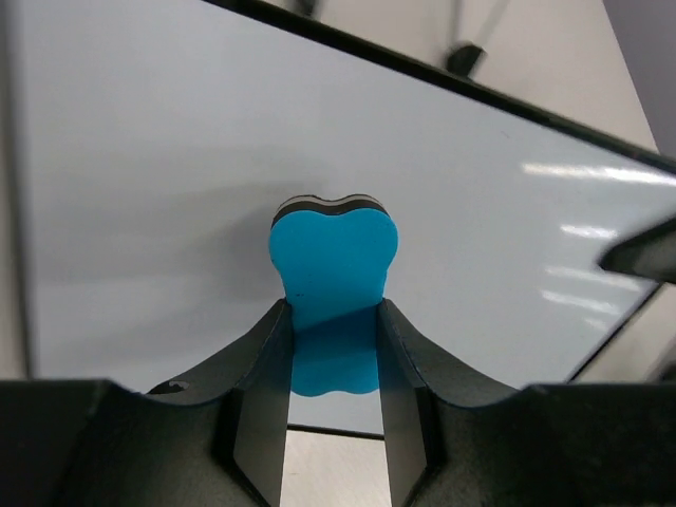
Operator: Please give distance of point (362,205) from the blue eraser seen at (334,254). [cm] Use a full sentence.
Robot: The straight-line distance between point (362,205) and the blue eraser seen at (334,254) is 1.7 centimeters.
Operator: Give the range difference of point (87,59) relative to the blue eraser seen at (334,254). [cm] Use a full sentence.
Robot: The distance from the camera to point (87,59) exceeds that to the blue eraser seen at (334,254) by 2.8 centimeters.
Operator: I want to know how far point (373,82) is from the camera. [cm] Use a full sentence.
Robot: Point (373,82) appears at a camera distance of 16.5 centimeters.
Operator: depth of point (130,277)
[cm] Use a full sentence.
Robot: From the look of it, point (130,277) is 21.7 centimeters from the camera.
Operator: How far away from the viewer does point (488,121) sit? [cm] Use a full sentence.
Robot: Point (488,121) sits 17.5 centimeters from the camera.
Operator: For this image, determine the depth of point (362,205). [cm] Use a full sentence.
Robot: Point (362,205) sits 12.3 centimeters from the camera.
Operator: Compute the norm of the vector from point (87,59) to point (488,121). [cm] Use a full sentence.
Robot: Point (87,59) and point (488,121) are 16.0 centimeters apart.
